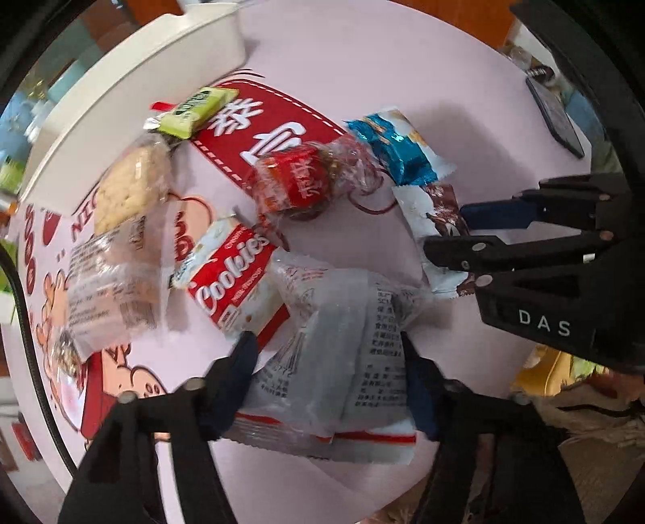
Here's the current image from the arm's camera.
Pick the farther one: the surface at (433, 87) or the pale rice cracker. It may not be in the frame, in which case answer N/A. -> surface at (433, 87)
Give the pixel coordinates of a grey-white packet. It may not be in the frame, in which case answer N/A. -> (343, 359)
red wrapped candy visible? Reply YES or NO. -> YES.
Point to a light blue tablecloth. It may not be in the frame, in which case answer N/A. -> N/A
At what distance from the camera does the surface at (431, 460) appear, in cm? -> 12.6
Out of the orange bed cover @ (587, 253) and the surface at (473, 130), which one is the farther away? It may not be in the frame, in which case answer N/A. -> N/A
